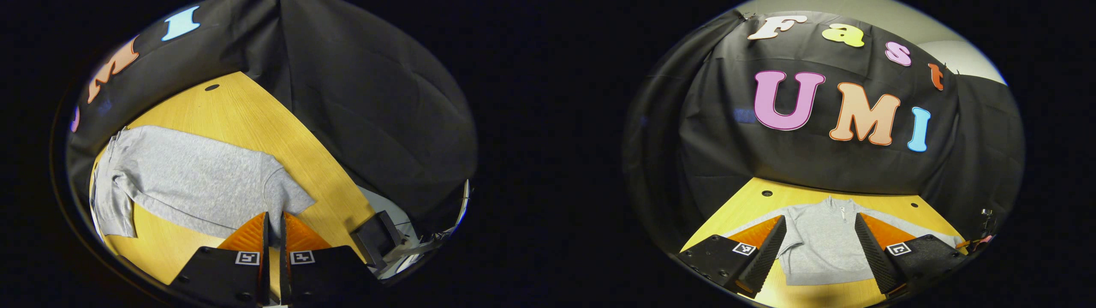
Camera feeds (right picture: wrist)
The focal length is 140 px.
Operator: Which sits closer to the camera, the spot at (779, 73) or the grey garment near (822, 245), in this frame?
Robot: The grey garment near (822, 245)
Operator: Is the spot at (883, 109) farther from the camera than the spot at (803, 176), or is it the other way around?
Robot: The spot at (803, 176)
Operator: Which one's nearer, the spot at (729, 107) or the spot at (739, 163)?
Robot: The spot at (729, 107)
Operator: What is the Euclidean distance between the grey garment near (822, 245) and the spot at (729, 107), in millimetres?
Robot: About 780 mm
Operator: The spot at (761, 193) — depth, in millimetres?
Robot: About 598 mm
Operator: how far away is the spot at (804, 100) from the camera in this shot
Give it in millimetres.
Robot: About 561 mm
